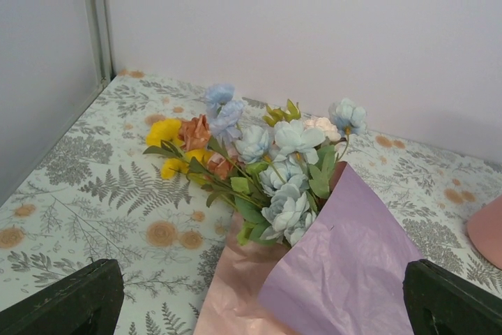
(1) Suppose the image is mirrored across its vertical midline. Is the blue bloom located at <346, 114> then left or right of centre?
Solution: left
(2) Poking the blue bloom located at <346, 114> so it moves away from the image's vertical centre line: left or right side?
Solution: left
